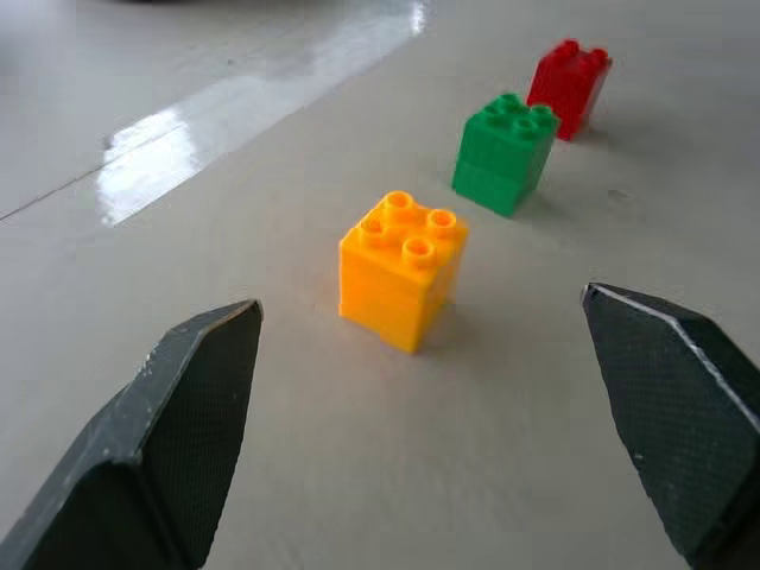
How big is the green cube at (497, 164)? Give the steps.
Real size ≈ 4.6 cm
Edges: (482, 204), (521, 101)
Size in pixels = √((521 − 482)² + (204 − 101)²) = 110 px
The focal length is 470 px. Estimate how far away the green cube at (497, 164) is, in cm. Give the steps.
Depth = focal length × real size / size in pixels = 470 × 4.6 / 110 = 19.7 cm
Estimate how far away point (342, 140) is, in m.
0.240
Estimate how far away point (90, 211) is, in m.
0.196
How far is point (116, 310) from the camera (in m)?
0.163
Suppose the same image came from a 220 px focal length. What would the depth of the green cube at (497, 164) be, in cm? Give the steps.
Depth = focal length × real size / size in pixels = 220 × 4.6 / 110 = 9.2 cm
